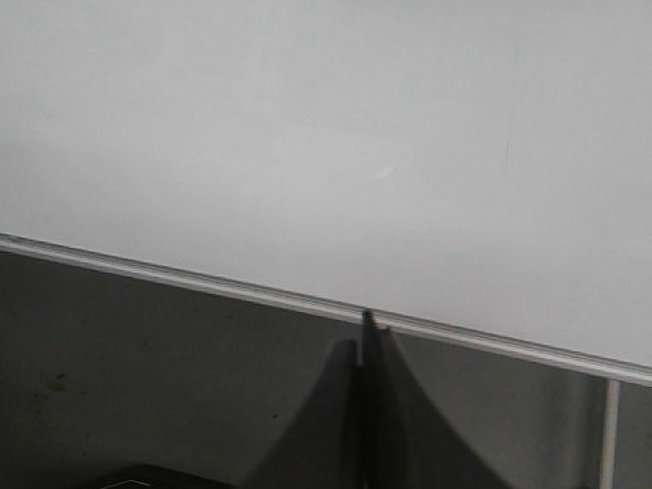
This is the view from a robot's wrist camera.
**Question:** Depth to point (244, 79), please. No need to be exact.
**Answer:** Roughly 15 in from the viewpoint.

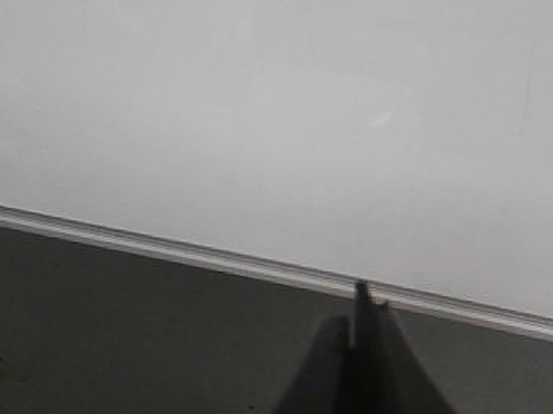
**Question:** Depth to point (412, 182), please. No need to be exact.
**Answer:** Roughly 16 in from the viewpoint.

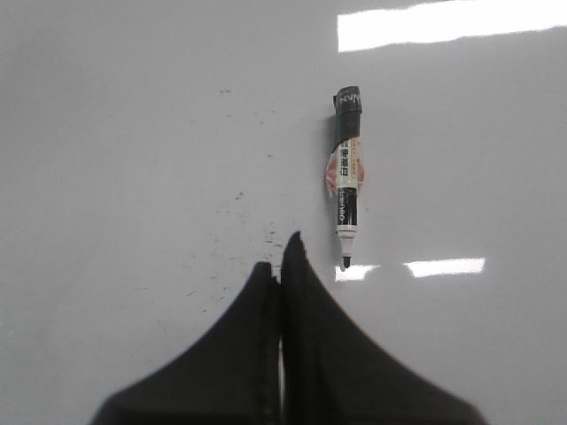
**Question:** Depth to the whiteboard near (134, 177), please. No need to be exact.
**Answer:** Roughly 14 in from the viewpoint.

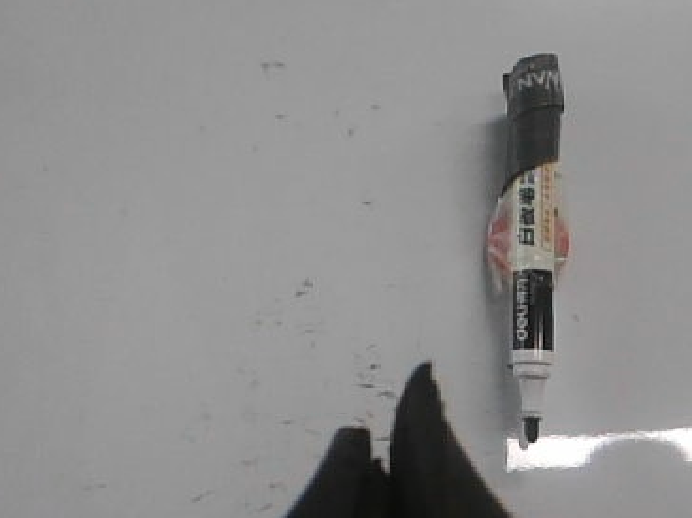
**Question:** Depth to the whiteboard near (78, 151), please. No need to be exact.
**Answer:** Roughly 15 in from the viewpoint.

